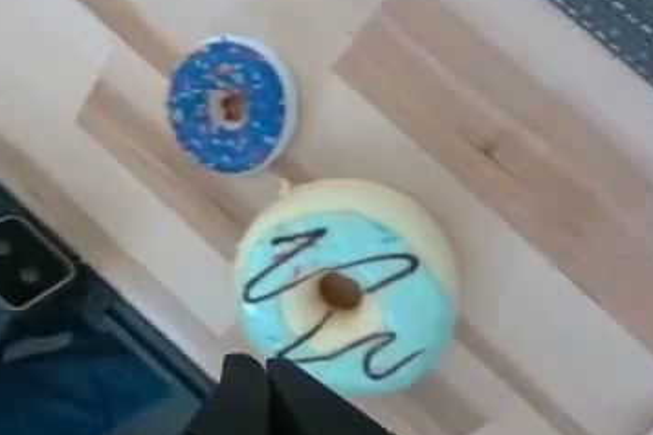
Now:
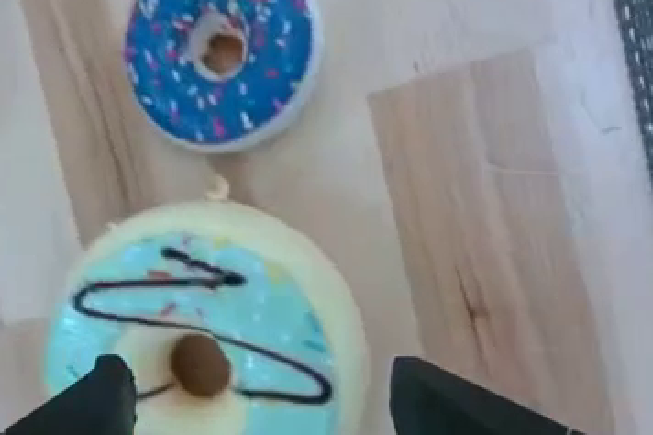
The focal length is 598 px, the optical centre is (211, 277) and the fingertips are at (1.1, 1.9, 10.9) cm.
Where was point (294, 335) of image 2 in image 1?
[374, 241]
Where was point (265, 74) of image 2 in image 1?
[261, 108]
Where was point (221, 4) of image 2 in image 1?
[213, 86]
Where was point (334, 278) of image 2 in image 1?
[381, 190]
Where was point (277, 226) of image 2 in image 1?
[328, 184]
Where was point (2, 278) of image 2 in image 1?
[199, 310]
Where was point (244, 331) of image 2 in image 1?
[346, 256]
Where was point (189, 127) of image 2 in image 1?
[242, 163]
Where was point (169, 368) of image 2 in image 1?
[323, 301]
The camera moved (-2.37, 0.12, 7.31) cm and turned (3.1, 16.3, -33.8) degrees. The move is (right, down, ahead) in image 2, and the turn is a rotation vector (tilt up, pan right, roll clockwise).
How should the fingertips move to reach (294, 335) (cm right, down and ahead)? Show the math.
In image 1: (374, 241)
Lens distortion: small
Corrected for the turn = (374, 241) rotated by (-3.1, -16.3, 33.8) degrees = (193, 318)
Disparity in x = 193 − 294 = -101 px
Pixels from centre = 193 − 211 = -18 px
Depth = (focal length × move right − pixels from centre × move ahead) / disparity = (598 × (-2.37) − (-18) × 7.31) / (-101) = (-1417.26 − (-131.58)) / (-101) = -1285.68 / (-101) = 12.7 cm
Right of the camera = (x − centre x) × depth / focal length = (294 − 211) × 12.7 / 598 = 1.8 cm
Down from the camera = (y − centre y) × depth / focal length = (335 − 277) × 12.7 / 598 = 1.2 cm
From the fingertips = (right, down, depth) − fingertips = (1.8, 1.2, 12.7) − (1.1, 1.9, 10.9) = (0.7, -0.7, 1.8) cm
Between the fingers? no
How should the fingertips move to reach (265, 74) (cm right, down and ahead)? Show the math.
In image 1: (261, 108)
Lens distortion: small
Corrected for the turn = (261, 108) rotated by (-3.1, -16.3, 33.8) degrees = (175, 148)
Disparity in x = 175 − 265 = -90 px
Pixels from centre = 175 − 211 = -36 px
Depth = (focal length × move right − pixels from centre × move ahead) / disparity = (598 × (-2.37) − (-36) × 7.31) / (-90) = (-1417.26 − (-263.16)) / (-90) = -1154.1 / (-90) = 12.8 cm
Right of the camera = (x − centre x) × depth / focal length = (265 − 211) × 12.8 / 598 = 1.2 cm
Down from the camera = (y − centre y) × depth / focal length = (74 − 277) × 12.8 / 598 = -4.3 cm
From the fingertips = (right, down, depth) − fingertips = (1.2, -4.3, 12.8) − (1.1, 1.9, 10.9) = (0.1, -6.2, 1.9) cm
Between the fingers? no
